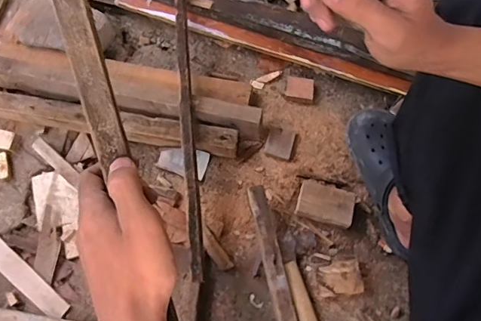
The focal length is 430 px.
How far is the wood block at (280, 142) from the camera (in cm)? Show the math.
Endpoints: (285, 128), (278, 159)
Physical size ≈ 6.2 cm
Size in pixels = sqrt((285 - 278)^2 + (159 - 128)^2) = 32 px
Distance = focal length * physical size / size in pixels = 430 * 6.2 / 32 = 83.3 cm
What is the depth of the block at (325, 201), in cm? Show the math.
Endpoints: (298, 196), (354, 212)
Physical size ≈ 10.7 cm
Size in pixels = sqrt((354 - 298)^2 + (212 - 196)^2) = 58 px
Distance = focal length * physical size / size in pixels = 430 * 10.7 / 58 = 79.3 cm
